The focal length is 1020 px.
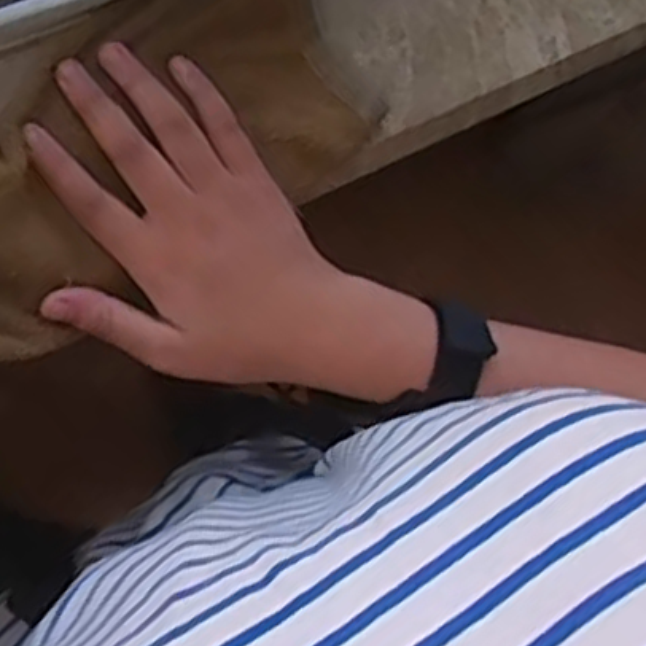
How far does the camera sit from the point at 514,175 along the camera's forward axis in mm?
1732

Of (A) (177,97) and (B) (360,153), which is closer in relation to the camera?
(A) (177,97)

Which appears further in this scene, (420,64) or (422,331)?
(420,64)

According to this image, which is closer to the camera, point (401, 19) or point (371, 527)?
point (371, 527)

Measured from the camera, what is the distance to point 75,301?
1.388 ft

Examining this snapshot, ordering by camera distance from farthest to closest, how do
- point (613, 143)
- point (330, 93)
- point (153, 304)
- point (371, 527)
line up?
1. point (613, 143)
2. point (330, 93)
3. point (153, 304)
4. point (371, 527)

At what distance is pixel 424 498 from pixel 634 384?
22.7 centimetres

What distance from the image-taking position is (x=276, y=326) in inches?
17.38

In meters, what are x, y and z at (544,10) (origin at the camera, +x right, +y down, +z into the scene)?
(0.119, -0.168, 0.540)

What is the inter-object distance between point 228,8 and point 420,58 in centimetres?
10.9

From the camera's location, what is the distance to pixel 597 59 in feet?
1.819

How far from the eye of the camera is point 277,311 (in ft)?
1.447

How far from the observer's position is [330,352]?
446 millimetres

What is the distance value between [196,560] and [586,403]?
0.127 metres

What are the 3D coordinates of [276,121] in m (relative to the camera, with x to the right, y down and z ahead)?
(-0.022, -0.093, 0.460)

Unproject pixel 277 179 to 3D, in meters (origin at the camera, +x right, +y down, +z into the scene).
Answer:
(-0.021, -0.067, 0.464)

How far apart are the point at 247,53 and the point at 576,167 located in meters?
1.287

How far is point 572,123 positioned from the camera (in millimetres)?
1528

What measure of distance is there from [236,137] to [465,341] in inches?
5.35

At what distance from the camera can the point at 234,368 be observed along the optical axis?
44.1 centimetres

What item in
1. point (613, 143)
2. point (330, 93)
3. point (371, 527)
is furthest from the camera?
point (613, 143)

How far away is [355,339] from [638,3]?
272mm

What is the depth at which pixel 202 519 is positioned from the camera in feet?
1.192
